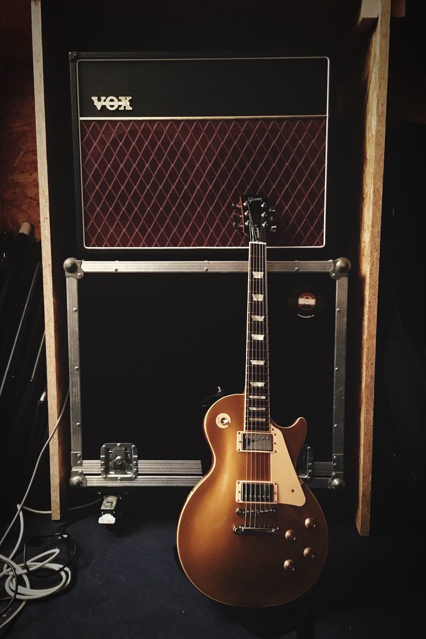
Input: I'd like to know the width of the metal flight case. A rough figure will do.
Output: Roughly 0.77 meters
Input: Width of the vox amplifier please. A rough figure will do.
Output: Roughly 0.68 meters
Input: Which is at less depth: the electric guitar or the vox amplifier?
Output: The electric guitar
